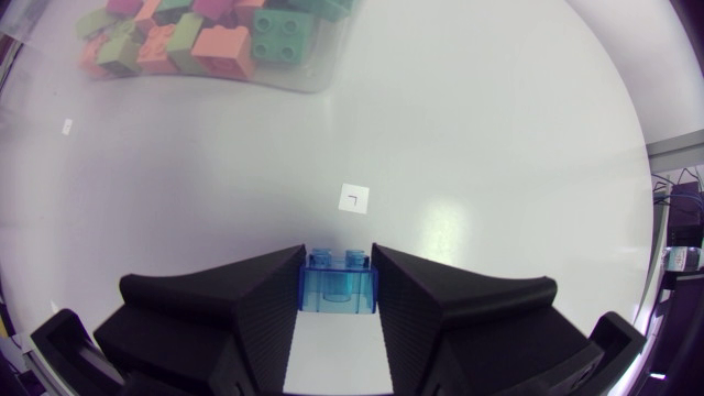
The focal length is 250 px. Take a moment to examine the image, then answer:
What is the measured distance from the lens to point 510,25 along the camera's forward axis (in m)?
0.176

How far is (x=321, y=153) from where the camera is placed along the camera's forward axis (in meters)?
0.142

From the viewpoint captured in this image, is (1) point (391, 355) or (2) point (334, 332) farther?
(2) point (334, 332)

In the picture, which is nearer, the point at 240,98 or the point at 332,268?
the point at 332,268

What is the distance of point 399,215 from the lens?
0.142 m

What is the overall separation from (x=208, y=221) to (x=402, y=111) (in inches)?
5.33

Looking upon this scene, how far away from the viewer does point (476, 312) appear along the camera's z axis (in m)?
0.037

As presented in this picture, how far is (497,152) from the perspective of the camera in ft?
0.507

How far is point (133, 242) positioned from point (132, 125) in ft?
0.273

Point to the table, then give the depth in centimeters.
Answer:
[496,165], 15.3 centimeters

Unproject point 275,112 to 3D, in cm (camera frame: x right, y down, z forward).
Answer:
(-4.0, -4.4, 14.2)

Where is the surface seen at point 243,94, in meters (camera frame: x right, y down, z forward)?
(-0.062, -0.057, 0.141)

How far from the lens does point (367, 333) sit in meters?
0.133

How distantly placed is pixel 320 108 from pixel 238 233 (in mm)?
88

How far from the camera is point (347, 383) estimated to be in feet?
0.417

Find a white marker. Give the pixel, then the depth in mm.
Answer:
[352,198], 141 mm

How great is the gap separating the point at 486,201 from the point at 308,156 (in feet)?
0.395

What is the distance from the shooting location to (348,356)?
0.130m

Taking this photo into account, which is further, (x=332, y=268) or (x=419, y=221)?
(x=419, y=221)
